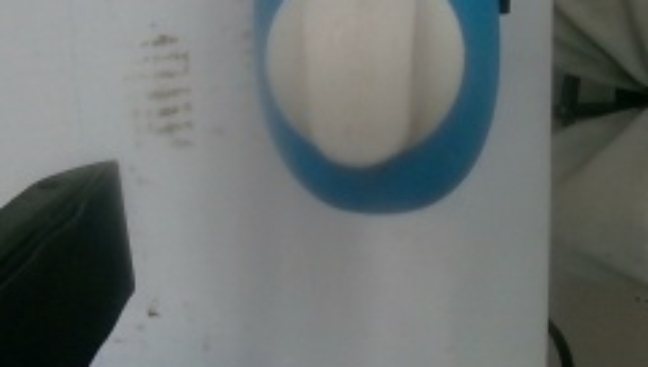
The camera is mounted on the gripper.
<question>closer to camera: the surface at [363, 341] or the surface at [603, 25]?</question>
<answer>the surface at [363, 341]</answer>
<question>What's the camera's distance to the surface at [85, 20] (centimetres)?</question>
<answer>about 37.8 centimeters</answer>
<question>Estimate the true distance between the surface at [603, 25] and the surface at [363, 341]. (Unit: centimetres)</question>
<answer>about 31.5 centimeters</answer>
<question>Check whether the distance from the camera to the surface at [449, 333] is below 90 centimeters.</question>
<answer>yep</answer>
<question>For the surface at [619, 219] and the surface at [122, 290], whose distance to the camera is larger?</question>
<answer>the surface at [619, 219]</answer>
<question>What's the spatial distance between the surface at [619, 219] and the surface at [85, 20] (centimetres)?</question>
<answer>about 42.5 centimeters</answer>
